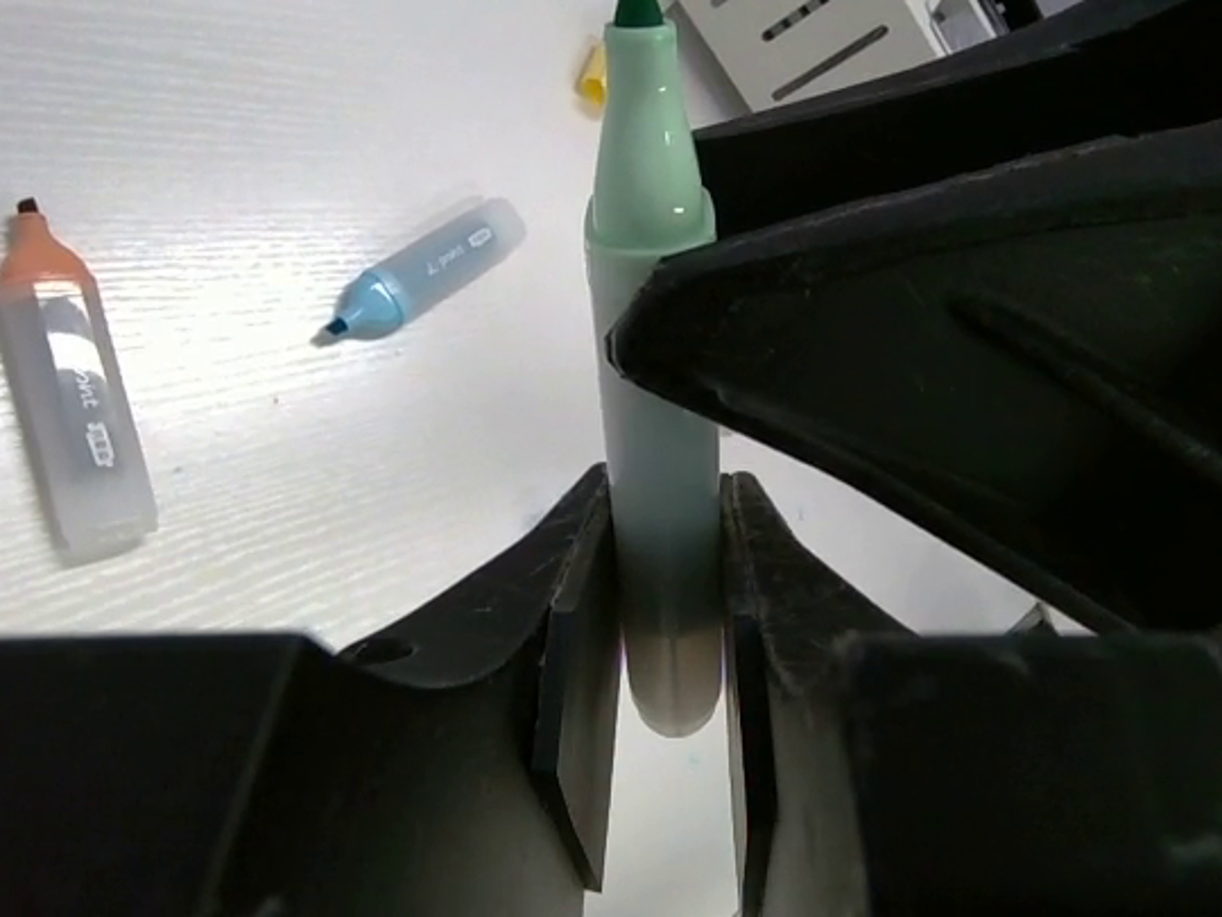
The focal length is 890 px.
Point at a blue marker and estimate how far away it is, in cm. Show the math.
Pixel: (408, 284)
Endpoints: (401, 250), (436, 305)
Size in pixels = √((436 − 401)² + (305 − 250)²) = 65 px
Actual size ≈ 2.5 cm
Depth = focal length × actual size ÷ size in pixels = 890 × 2.5 ÷ 65 = 34.2 cm
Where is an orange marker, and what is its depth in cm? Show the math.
Pixel: (64, 381)
Endpoints: (18, 206), (112, 553)
Size in pixels = √((112 − 18)² + (553 − 206)²) = 360 px
Actual size ≈ 10.2 cm
Depth = focal length × actual size ÷ size in pixels = 890 × 10.2 ÷ 360 = 25.2 cm
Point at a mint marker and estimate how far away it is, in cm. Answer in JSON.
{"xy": [648, 211], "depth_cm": 8.9}
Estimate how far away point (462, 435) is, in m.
0.341
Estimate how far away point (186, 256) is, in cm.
28.4
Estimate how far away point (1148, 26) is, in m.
0.110
